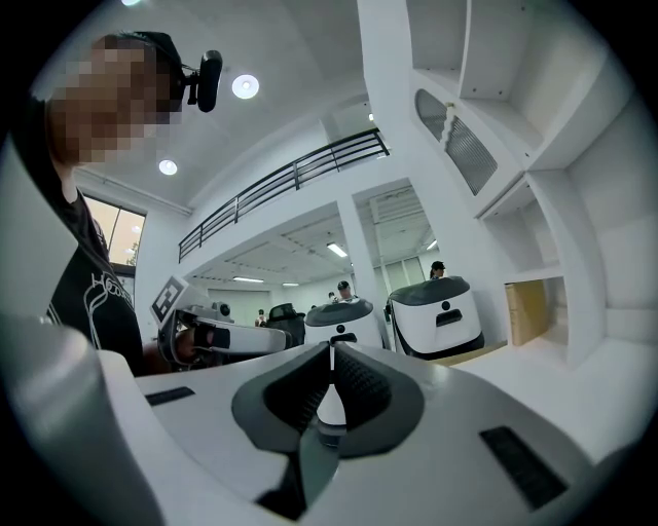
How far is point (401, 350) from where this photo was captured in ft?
3.087

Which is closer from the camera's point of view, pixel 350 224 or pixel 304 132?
pixel 350 224

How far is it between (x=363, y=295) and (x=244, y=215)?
9.139 feet

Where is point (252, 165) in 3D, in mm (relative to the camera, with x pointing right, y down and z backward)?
(-1896, -2442, -3100)

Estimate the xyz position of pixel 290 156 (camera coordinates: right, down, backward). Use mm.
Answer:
(-838, -2277, -2734)

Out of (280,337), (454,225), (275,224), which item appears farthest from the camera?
(275,224)

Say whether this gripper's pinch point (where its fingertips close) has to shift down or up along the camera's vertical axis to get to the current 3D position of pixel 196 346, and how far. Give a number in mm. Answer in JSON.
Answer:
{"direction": "down", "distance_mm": 41}

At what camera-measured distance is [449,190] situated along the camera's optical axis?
3.118 ft

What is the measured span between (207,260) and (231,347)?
3774mm

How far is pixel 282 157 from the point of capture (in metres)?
2.811

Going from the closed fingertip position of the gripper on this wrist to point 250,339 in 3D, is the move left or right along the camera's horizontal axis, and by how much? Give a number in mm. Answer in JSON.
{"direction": "left", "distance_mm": 75}

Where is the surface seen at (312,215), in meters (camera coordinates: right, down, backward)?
(-0.285, -0.773, -2.222)

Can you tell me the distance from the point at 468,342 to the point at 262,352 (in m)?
1.106

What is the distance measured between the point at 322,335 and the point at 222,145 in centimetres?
439.5

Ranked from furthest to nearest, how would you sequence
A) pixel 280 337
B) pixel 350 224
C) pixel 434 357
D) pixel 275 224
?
pixel 275 224, pixel 350 224, pixel 434 357, pixel 280 337

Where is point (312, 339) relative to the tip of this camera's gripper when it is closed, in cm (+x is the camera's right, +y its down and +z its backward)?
(-12.0, 42.8, -86.1)

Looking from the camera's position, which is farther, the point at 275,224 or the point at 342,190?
the point at 275,224

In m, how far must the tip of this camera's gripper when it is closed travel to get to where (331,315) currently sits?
0.905

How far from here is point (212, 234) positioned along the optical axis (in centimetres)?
315.3

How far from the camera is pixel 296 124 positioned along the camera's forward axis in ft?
8.742

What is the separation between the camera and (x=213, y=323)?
0.136 meters

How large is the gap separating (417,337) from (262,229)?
2.470 metres

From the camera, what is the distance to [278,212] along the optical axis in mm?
2283

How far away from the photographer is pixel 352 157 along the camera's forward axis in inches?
87.81

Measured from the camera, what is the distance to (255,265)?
14.129 feet

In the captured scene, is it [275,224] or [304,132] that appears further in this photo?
[304,132]

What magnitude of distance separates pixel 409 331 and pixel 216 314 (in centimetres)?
99.6
